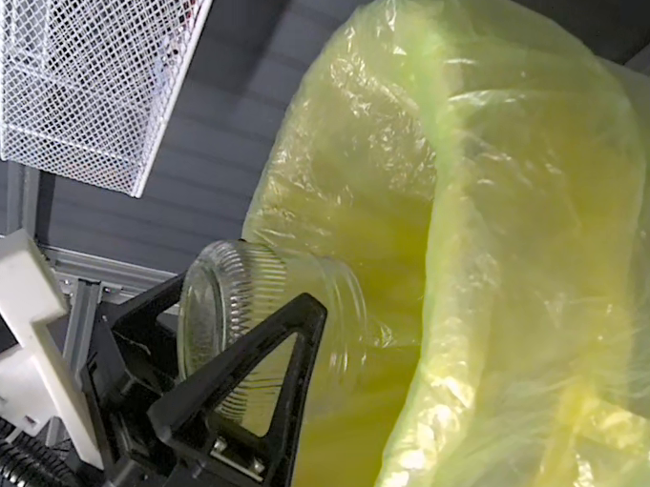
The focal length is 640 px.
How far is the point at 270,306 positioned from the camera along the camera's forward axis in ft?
1.01

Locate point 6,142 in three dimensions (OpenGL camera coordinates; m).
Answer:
(-0.226, 0.064, -0.476)

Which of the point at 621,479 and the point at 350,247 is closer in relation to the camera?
the point at 621,479

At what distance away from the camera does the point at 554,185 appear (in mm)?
197

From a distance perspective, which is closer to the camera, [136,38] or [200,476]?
[200,476]

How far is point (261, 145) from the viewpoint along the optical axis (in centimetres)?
68.6

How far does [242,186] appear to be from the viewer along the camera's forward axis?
753 millimetres

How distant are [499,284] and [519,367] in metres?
0.03

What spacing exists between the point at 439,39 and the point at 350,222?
0.593 ft

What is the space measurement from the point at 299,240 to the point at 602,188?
0.776ft

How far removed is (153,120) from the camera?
0.49 meters

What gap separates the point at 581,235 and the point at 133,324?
20.7cm

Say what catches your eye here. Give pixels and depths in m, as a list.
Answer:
- squat wide jar (249, 286): 0.309 m

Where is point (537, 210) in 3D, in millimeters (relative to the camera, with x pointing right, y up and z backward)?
(65, 9, -195)

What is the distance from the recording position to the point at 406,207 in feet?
1.25

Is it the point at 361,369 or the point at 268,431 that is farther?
the point at 361,369

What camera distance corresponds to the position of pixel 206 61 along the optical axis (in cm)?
59.4

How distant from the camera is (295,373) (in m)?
0.26
